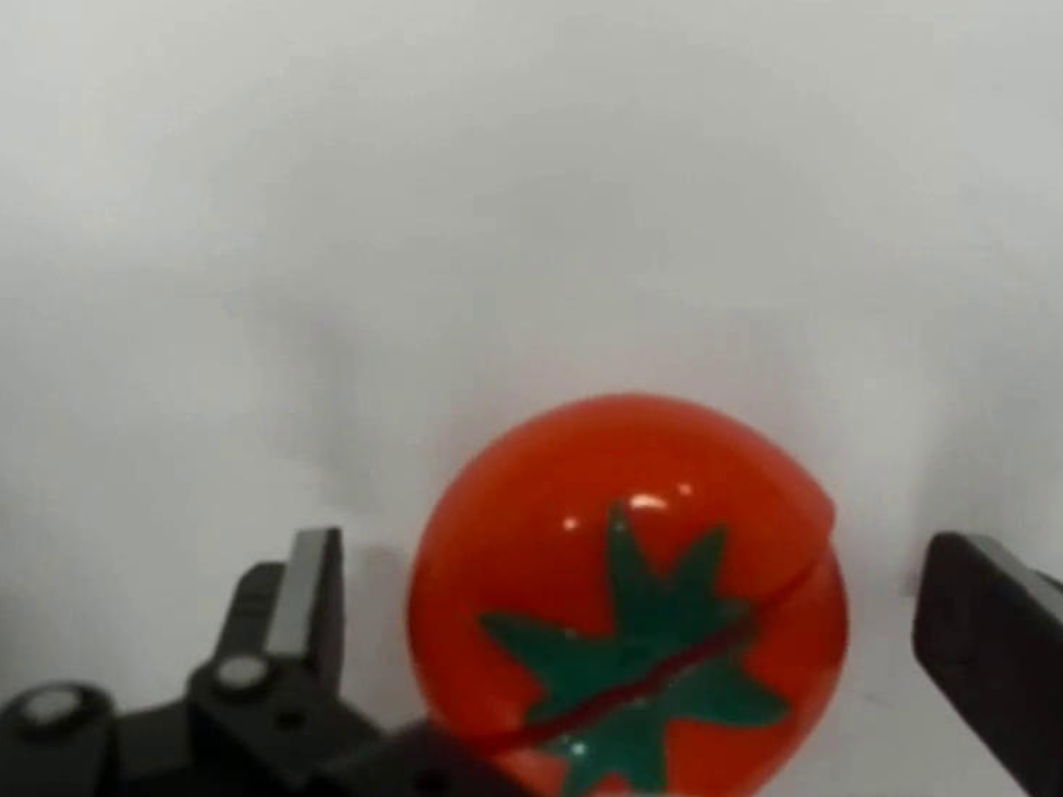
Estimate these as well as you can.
width (the tomato at (629, 617)):
6.0 centimetres
camera depth of the tomato at (629, 617):
14.0 centimetres
